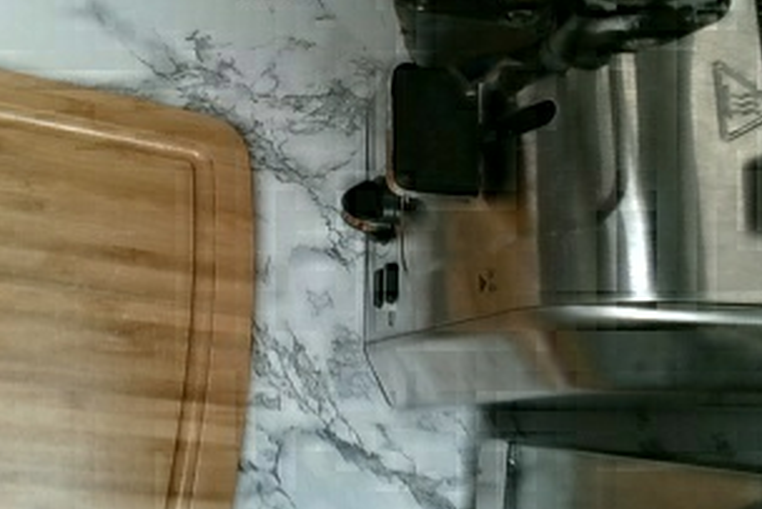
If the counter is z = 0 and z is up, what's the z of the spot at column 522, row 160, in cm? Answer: Around 16.1 centimeters
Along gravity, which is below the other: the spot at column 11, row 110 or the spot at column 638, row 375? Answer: The spot at column 11, row 110
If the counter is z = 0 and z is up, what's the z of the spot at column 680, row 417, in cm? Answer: Around 0.0 centimeters
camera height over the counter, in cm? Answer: Around 34.9 centimeters
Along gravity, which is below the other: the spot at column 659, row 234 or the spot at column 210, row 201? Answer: The spot at column 210, row 201
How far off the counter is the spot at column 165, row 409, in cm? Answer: Around 1.9 centimeters
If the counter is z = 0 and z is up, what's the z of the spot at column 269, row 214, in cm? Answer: Around 0.0 centimeters
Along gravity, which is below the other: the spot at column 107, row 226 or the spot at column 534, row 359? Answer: The spot at column 107, row 226
